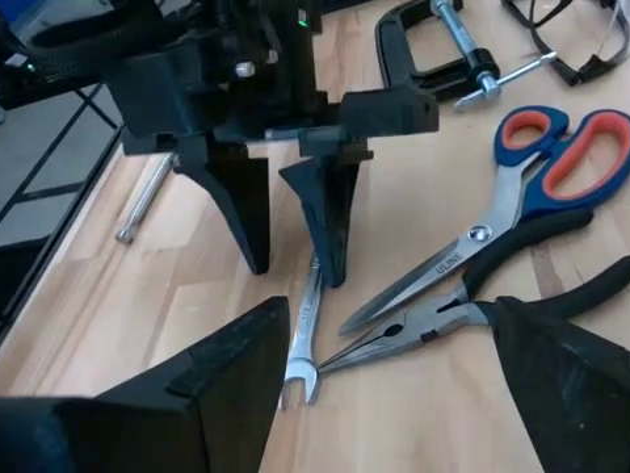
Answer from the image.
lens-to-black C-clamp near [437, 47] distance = 35 cm.
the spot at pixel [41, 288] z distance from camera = 35 cm.
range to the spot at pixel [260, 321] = 9 cm.
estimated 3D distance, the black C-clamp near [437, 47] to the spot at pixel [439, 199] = 17 cm.
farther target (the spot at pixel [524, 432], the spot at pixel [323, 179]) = The spot at pixel [323, 179].
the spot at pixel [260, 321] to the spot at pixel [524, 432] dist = 14 cm.
